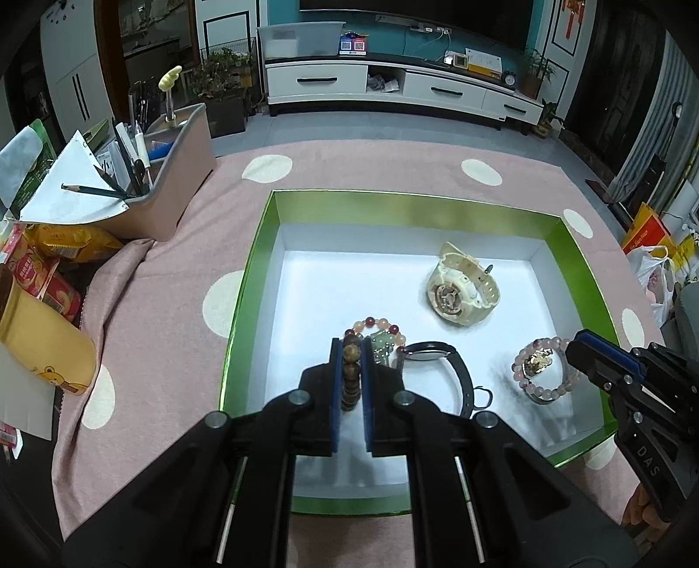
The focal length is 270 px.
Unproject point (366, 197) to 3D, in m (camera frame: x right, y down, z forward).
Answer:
(0.013, -0.061, 0.198)

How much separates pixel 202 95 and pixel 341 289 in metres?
1.794

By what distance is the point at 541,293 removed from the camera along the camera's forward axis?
234 mm

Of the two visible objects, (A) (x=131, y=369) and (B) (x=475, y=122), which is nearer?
(A) (x=131, y=369)

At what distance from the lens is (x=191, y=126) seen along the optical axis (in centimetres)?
25.1

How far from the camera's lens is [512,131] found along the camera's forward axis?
1661 millimetres

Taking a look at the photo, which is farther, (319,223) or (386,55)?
(386,55)

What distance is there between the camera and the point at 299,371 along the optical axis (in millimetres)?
186

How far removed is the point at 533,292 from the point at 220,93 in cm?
181.2

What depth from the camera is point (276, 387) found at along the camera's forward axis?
0.177m

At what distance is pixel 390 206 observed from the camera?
20.5cm

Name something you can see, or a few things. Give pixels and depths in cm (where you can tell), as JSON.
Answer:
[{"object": "cream watch", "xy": [461, 290], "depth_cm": 18.7}, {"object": "pale pink bead bracelet", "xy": [539, 371]}, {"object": "yellow bottle", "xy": [39, 345]}, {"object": "red-and-pink bead bracelet", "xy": [380, 323]}, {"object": "black watch", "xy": [461, 376], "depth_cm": 17.0}, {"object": "pink desk organiser", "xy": [174, 174], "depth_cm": 24.5}]

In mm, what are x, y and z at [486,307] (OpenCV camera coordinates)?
(106, 24, 188)

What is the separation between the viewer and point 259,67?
1.243 metres

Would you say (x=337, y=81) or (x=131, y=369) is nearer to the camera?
(x=131, y=369)

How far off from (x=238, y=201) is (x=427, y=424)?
0.306 m

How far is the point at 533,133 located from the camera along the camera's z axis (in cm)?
174.2

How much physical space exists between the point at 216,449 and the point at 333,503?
86 mm
